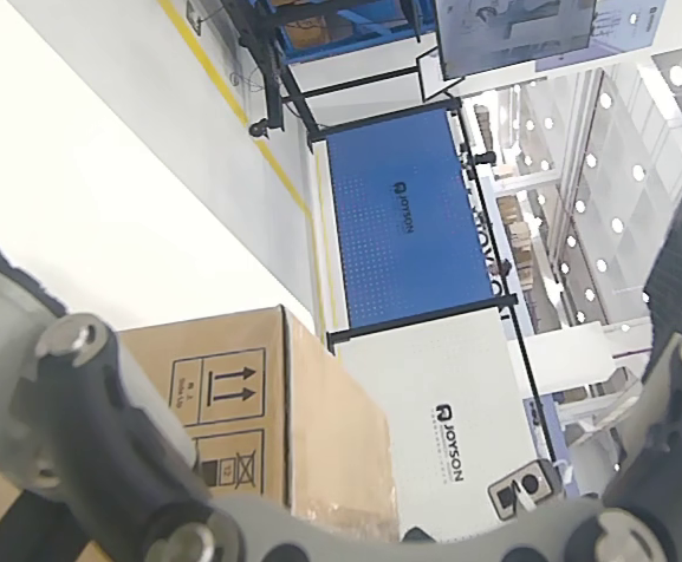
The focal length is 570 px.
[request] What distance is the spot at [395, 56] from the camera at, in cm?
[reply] 335.5 centimetres
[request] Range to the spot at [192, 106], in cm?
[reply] 223.6 centimetres
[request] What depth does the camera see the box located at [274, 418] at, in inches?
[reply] 11.1 inches
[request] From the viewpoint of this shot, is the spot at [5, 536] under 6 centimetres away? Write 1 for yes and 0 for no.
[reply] 0
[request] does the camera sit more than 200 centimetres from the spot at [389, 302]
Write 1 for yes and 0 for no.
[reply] 1
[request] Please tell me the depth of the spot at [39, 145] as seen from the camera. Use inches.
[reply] 15.1 inches
